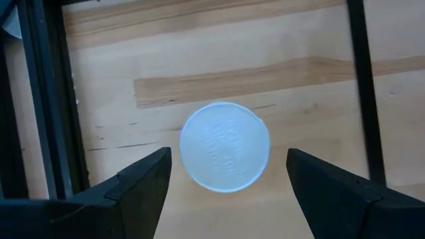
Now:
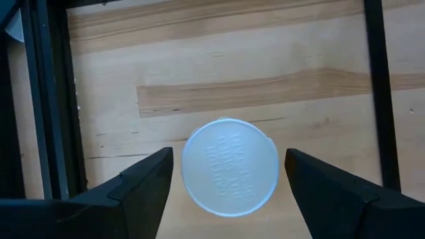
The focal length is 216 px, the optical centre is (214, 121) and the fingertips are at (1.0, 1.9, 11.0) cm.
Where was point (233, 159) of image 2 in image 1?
[227, 139]
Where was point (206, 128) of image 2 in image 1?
[201, 111]
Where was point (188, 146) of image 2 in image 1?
[185, 129]
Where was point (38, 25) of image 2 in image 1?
[35, 22]
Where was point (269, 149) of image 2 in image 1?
[260, 129]
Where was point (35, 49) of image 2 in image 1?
[33, 45]
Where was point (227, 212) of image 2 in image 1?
[223, 187]
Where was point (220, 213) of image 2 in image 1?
[216, 189]
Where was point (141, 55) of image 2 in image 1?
[136, 49]
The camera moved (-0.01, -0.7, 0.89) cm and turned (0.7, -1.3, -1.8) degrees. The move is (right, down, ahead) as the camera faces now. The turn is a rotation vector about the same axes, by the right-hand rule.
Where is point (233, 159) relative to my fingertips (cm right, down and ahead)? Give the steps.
Same point in image 1: (227, 139)
Lens distortion: small
With the camera's turn undone = (227, 139) rotated by (-0.7, 1.3, 1.8) degrees = (231, 142)
Parallax in y = 142 - 159 = -17 px
Pixels from centre = 142 - 121 = 21 px
Depth = (focal length * move down - pixels from centre * move ahead) / parallax = (216 * (-0.7) - 21 * 0.89) / (-17) = (-151.2 - 18.69) / (-17) = -169.89 / (-17) = 10.0 cm
Right of the camera = (x - centre x) * depth / focal length = (233 - 214) * 10.0 / 216 = 0.9 cm
Down from the camera = (y - centre y) * depth / focal length = (159 - 121) * 10.0 / 216 = 1.8 cm
Offset = (right, down, depth) - fingertips = (0.9, 1.8, 10.0) - (1.0, 1.9, 11.0) = (-0.1, -0.1, -1.0) cm
If I closed now, would that point be between the fingertips? yes
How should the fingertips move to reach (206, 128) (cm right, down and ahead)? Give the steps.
Same point in image 1: (201, 111)
Lens distortion: small
With the camera's turn undone = (201, 111) rotated by (-0.7, 1.3, 1.8) degrees = (206, 113)
Parallax in y = 113 - 128 = -15 px
Pixels from centre = 113 - 121 = -8 px
Depth = (focal length * move down - pixels from centre * move ahead) / parallax = (216 * (-0.7) - (-8) * 0.89) / (-15) = (-151.2 - (-7.12)) / (-15) = -144.08 / (-15) = 9.6 cm
Right of the camera = (x - centre x) * depth / focal length = (206 - 214) * 9.6 / 216 = -0.4 cm
Down from the camera = (y - centre y) * depth / focal length = (128 - 121) * 9.6 / 216 = 0.3 cm
Offset = (right, down, depth) - fingertips = (-0.4, 0.3, 9.6) - (1.0, 1.9, 11.0) = (-1.4, -1.6, -1.4) cm
If I closed now, would that point be between the fingertips? no
